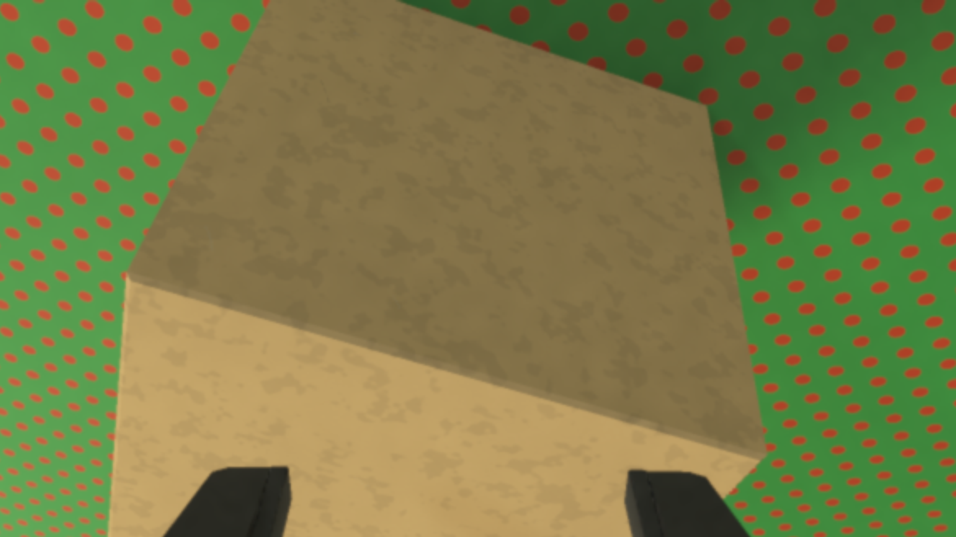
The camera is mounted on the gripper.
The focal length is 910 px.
Compute the distance along the gripper's forward axis from the finger tips to the box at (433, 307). [inches] Tell me briefly.

Around 1.0 in to go.

By how much should the gripper move forward to bring its tips level with the point at (478, 353)? [inches] Tell me briefly.

0.7 in forward.

From the wrist camera view, is the point at (51, 186) on the gripper's left side? (yes/no)

Yes.

How far must you still advance to be level with the point at (51, 186)? [inches] Answer in a sentence.

It's 5.2 in.

